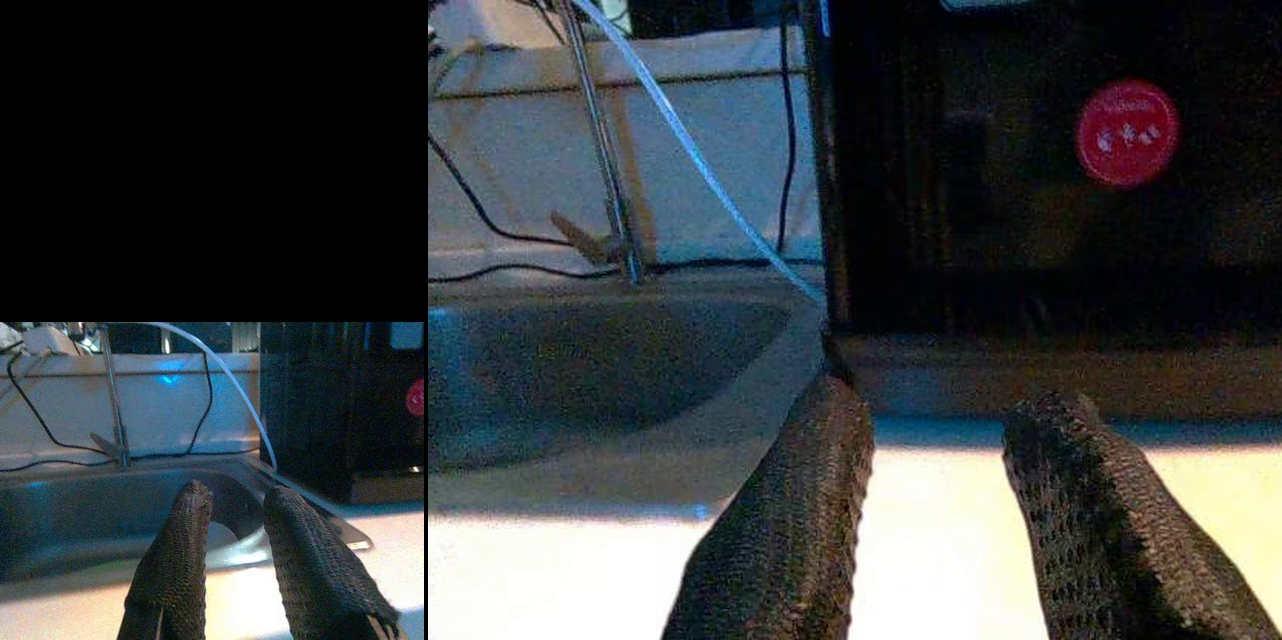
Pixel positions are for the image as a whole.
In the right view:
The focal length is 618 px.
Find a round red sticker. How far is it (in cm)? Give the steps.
Location: (1127, 132)
Endpoints: (1083, 110), (1173, 156)
Size in the image = √((1173 − 1083)² + (156 − 110)²) = 101 px
Real size ≈ 4.9 cm
Depth = focal length × real size / size in the image = 618 × 4.9 / 101 = 30.0 cm
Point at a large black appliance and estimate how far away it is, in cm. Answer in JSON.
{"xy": [1101, 169], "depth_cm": 30.7}
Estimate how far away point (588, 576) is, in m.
0.198
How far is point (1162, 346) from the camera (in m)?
0.251
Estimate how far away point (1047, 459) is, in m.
0.085
